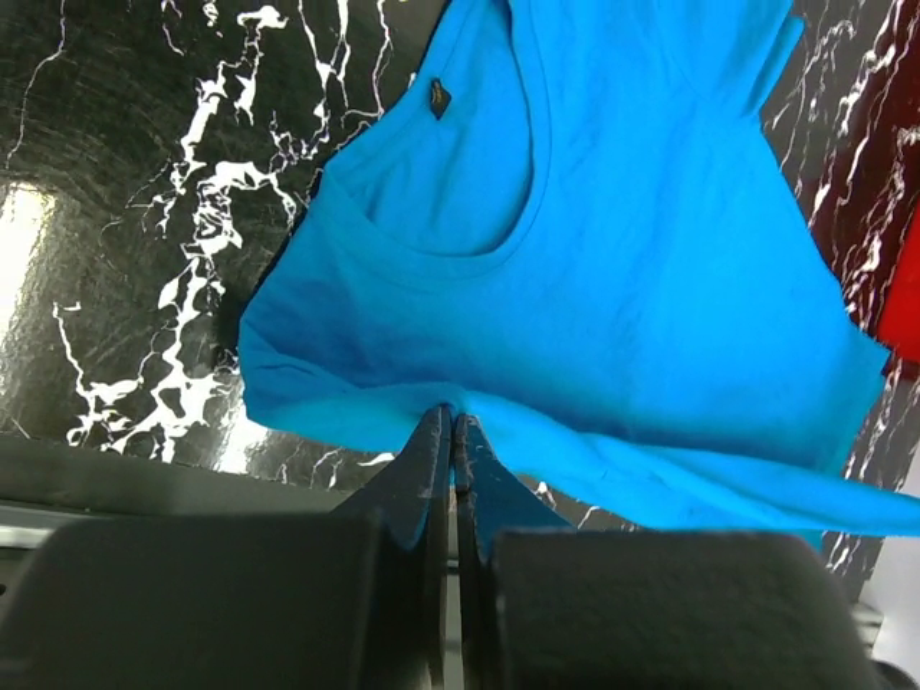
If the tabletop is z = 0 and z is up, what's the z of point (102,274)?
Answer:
0.0 centimeters.
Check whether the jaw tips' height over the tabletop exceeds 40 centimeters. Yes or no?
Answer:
No.
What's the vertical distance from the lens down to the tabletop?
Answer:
31.0 centimeters.
